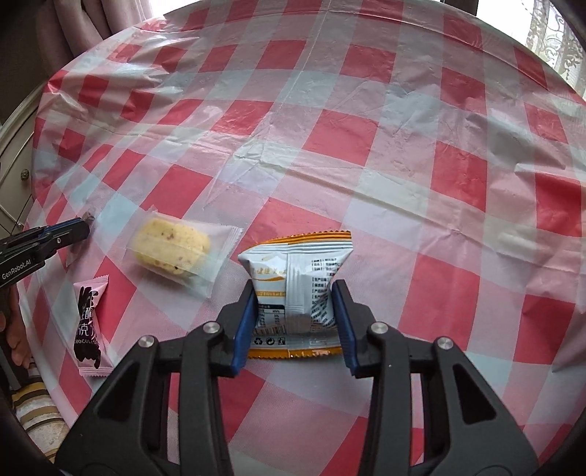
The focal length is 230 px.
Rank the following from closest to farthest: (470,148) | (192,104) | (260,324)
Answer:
(260,324) < (470,148) < (192,104)

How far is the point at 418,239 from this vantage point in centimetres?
13.9

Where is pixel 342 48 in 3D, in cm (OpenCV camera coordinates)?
(5.5, -21.4, 20.1)

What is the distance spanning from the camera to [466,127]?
0.158 metres

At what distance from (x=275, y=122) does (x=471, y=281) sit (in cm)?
21.8

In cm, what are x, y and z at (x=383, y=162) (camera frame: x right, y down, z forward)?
(7.1, -5.4, 16.9)

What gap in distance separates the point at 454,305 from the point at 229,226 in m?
0.164

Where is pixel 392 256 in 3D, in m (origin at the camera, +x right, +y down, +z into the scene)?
(0.062, 0.019, 0.136)

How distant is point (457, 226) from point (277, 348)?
15.0 cm

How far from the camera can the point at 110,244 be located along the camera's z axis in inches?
6.00

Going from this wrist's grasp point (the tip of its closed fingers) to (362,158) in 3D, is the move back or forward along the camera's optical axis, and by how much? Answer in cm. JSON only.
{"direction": "forward", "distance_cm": 4.4}

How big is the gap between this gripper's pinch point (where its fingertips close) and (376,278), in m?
0.048

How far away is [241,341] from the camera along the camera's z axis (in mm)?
76

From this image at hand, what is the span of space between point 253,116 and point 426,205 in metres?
0.186

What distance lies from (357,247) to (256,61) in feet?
0.881

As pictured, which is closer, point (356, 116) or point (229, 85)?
point (356, 116)

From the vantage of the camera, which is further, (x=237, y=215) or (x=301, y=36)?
(x=301, y=36)

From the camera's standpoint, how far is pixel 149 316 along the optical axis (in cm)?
12.2

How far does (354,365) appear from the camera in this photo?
66 millimetres

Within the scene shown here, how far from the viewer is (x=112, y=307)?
0.407ft

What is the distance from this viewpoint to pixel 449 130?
16.3cm

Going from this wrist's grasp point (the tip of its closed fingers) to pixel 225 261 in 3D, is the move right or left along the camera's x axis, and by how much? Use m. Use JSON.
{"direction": "left", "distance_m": 0.048}

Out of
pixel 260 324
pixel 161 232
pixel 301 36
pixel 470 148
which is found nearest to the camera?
pixel 260 324

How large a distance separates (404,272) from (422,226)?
0.127ft

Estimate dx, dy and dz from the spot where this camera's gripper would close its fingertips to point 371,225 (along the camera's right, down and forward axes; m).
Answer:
(0.050, -0.038, 0.019)

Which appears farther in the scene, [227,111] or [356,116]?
[227,111]

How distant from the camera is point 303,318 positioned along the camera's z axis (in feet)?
0.334
